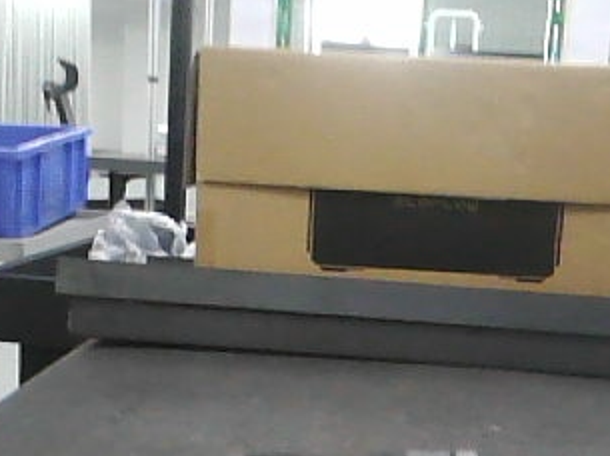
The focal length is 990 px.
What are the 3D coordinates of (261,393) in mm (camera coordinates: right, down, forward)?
(-36, 139, 833)

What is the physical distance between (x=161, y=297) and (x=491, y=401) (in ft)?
1.080

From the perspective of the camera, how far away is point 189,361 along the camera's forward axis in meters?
0.921

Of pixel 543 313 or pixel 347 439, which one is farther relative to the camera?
pixel 543 313

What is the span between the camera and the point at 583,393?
2.824 feet

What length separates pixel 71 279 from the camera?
0.971 metres

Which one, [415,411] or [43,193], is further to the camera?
[43,193]

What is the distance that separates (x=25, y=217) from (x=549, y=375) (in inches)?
39.67

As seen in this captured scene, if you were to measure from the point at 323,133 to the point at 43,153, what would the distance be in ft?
3.004

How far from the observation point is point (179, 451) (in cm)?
69.5

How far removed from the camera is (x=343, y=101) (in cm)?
93.0

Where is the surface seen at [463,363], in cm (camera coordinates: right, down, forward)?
(14.9, 12.7, 92.4)

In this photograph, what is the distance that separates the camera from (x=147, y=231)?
1.512 m

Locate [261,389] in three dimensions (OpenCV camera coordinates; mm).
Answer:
(-37, 137, 840)

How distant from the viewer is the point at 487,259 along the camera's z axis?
3.087ft

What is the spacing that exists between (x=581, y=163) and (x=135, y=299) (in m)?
0.441

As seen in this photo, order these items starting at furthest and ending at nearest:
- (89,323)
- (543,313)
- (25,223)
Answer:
(25,223), (89,323), (543,313)

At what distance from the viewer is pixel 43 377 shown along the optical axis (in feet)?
2.888

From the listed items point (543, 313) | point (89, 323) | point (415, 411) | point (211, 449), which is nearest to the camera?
point (211, 449)

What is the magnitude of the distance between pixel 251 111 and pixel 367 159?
0.390 feet

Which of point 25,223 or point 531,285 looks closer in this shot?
point 531,285

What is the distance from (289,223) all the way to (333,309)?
94 mm

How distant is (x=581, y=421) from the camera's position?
0.786 m
